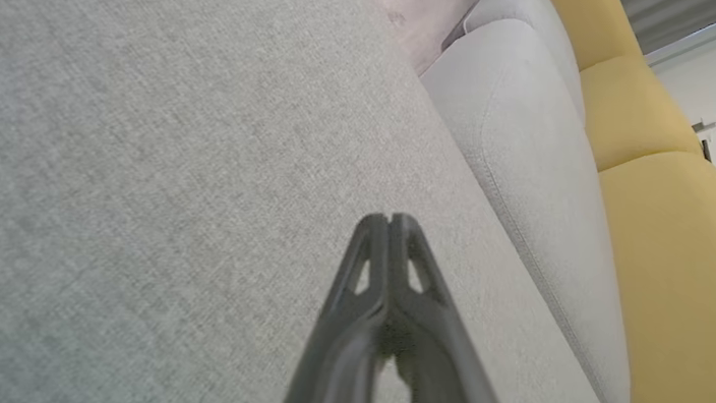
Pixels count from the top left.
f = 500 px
Range to the spot at (513, 221)?
About 0.617 m from the camera.
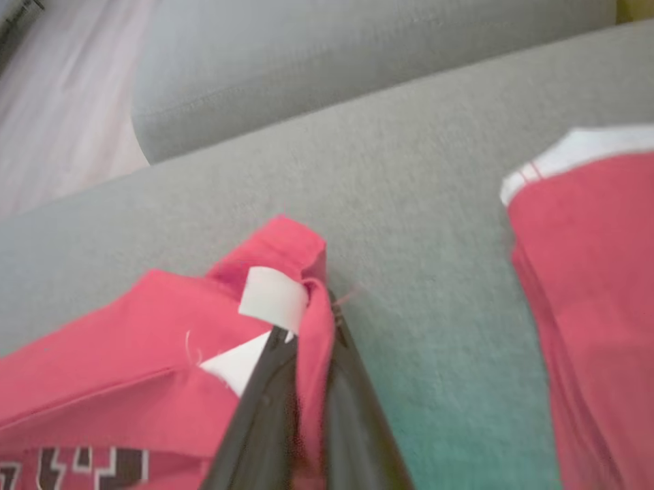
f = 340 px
Range to the spot at (514, 87)?
About 0.215 m from the camera.
